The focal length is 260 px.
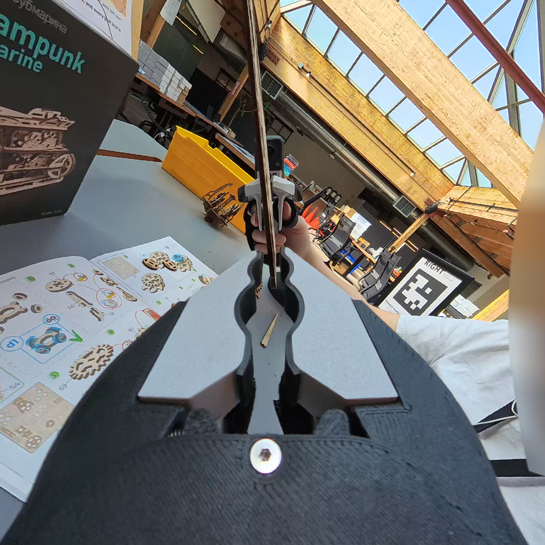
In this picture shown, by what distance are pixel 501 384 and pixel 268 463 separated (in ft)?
1.475

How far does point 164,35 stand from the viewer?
4.741 metres

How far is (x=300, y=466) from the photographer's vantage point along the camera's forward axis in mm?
48

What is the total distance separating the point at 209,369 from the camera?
0.071 meters

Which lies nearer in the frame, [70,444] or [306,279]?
[70,444]

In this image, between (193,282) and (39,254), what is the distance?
15.7cm

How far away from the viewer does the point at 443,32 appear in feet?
13.665

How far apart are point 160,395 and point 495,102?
22.988 ft

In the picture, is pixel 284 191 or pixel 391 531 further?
pixel 284 191

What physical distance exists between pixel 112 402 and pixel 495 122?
5.343 m

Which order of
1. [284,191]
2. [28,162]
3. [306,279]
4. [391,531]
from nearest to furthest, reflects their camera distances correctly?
[391,531] < [306,279] < [28,162] < [284,191]

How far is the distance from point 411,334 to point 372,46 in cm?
454.5

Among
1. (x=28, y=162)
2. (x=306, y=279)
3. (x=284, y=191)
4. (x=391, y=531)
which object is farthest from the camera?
(x=284, y=191)

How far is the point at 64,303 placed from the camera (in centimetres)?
19.1

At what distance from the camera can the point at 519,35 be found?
4.006 metres

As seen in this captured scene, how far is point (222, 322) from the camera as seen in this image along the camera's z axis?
3.39 inches

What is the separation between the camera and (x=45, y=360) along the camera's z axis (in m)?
0.161

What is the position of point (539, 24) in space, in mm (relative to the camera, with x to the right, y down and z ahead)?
(3985, -3690, 3907)

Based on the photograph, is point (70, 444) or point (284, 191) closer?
point (70, 444)

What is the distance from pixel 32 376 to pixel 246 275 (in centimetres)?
14.7

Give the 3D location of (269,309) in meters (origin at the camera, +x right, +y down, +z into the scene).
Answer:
(-0.005, 0.063, 0.435)

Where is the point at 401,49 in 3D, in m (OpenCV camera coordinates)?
(1.744, -3.006, 3.544)

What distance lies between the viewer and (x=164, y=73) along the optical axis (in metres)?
2.699
